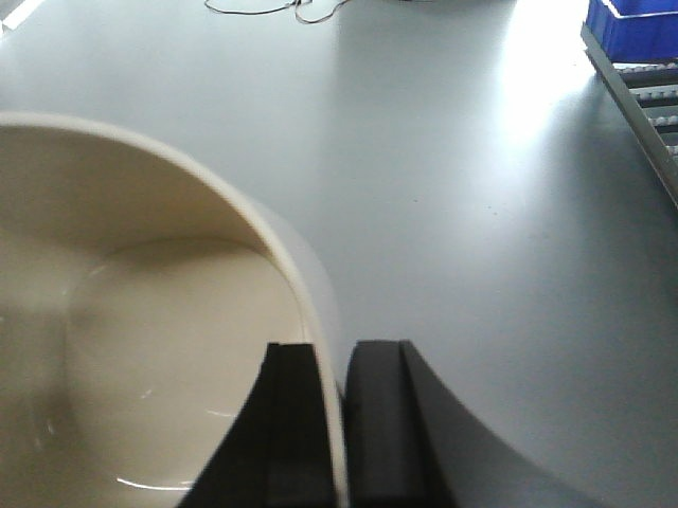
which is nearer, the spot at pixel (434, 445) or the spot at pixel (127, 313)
the spot at pixel (434, 445)

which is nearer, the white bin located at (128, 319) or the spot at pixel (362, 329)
the white bin located at (128, 319)

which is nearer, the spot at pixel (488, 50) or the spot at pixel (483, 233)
the spot at pixel (483, 233)

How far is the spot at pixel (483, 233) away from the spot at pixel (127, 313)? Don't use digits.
one hundred forty-five centimetres

